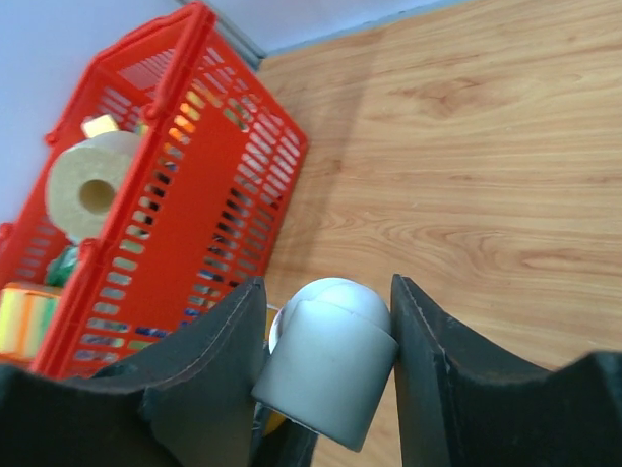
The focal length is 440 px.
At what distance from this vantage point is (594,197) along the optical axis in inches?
14.57

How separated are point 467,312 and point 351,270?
15.0 cm

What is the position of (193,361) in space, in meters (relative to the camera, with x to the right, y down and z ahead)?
(-0.021, 0.023, 0.079)

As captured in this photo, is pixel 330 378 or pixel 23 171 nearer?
pixel 330 378

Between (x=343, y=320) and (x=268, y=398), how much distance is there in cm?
2.7

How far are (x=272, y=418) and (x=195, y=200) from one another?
0.334m

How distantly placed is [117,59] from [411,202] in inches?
18.58

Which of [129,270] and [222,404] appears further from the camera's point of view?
[129,270]

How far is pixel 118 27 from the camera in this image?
712 mm

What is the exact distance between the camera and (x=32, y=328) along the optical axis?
1.624 ft

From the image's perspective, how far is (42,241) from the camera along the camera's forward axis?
0.637m

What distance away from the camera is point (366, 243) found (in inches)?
20.18

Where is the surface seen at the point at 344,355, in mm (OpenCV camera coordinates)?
(9, 31, 111)

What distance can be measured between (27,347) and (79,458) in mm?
540

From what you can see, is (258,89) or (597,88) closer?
(597,88)

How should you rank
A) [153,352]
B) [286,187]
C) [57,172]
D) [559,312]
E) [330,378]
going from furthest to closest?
[286,187] > [57,172] > [559,312] > [330,378] > [153,352]

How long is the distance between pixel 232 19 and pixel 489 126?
22.03 inches

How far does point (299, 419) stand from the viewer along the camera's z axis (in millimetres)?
107

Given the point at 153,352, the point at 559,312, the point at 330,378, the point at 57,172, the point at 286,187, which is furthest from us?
the point at 286,187

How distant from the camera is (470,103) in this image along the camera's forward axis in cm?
49.4

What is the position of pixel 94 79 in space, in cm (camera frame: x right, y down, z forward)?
(-33.0, -23.4, 67.1)

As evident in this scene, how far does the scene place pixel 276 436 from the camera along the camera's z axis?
8.33 inches

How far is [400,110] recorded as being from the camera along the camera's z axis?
22.05 inches
